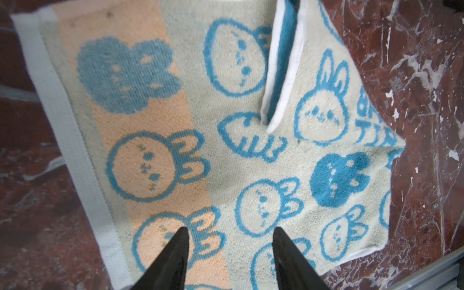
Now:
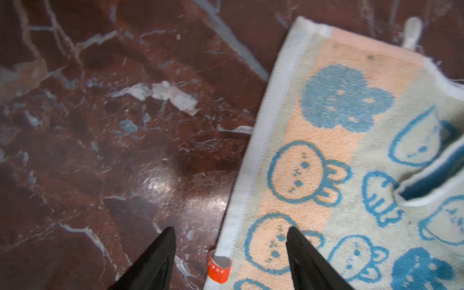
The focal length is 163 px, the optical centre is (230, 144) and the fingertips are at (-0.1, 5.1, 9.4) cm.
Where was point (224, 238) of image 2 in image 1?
[113, 271]
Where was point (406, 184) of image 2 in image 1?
[264, 111]
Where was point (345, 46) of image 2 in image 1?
[79, 19]
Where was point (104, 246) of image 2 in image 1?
out of view
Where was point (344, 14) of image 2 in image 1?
out of view
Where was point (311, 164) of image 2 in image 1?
[154, 151]
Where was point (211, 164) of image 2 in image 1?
[48, 215]
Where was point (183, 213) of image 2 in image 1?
[56, 275]
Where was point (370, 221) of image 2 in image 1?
[257, 164]
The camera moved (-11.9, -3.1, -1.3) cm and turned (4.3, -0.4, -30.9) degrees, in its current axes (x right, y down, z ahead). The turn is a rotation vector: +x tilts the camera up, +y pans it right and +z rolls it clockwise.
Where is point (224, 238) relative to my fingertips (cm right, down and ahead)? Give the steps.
Match in image 1: (113, 271)
Lens distortion: small
Corrected for the turn = (113, 271) rotated by (-4.3, 0.4, 30.9) degrees = (56, 207)
Parallax in x = 56 − 224 = -168 px
Pixels from centre = 56 − 230 = -174 px
Depth = (focal length × move right − pixels from centre × move ahead) ÷ parallax = (163 × (-11.9) − (-174) × (-1.3)) ÷ (-168) = (-1939.7 − 226.2) ÷ (-168) = -2165.9 ÷ (-168) = 12.9 cm
Right of the camera ≈ -0.5 cm
Down from the camera ≈ 7.0 cm
Offset = (right, down, depth) − fingertips = (-0.5, 7.0, 12.9) − (-0.1, 5.1, 9.4) = (-0.4, 1.9, 3.5) cm
Is that point where the fingertips would close? no
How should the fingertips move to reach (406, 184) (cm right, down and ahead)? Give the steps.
Match in image 1: (264, 111)
Lens distortion: small
Corrected for the turn = (264, 111) rotated by (-4.3, 0.4, 30.9) degrees = (274, 145)
Parallax in x = 274 − 406 = -132 px
Pixels from centre = 274 − 230 = 44 px
Depth = (focal length × move right − pixels from centre × move ahead) ÷ parallax = (163 × (-11.9) − 44 × (-1.3)) ÷ (-132) = (-1939.7 − (-57.2)) ÷ (-132) = -1882.5 ÷ (-132) = 14.3 cm
Right of the camera ≈ 15.4 cm
Down from the camera ≈ 3.3 cm
Offset = (right, down, depth) − fingertips = (15.4, 3.3, 14.3) − (-0.1, 5.1, 9.4) = (15.5, -1.8, 4.9) cm
Is that point where the fingertips would close? no
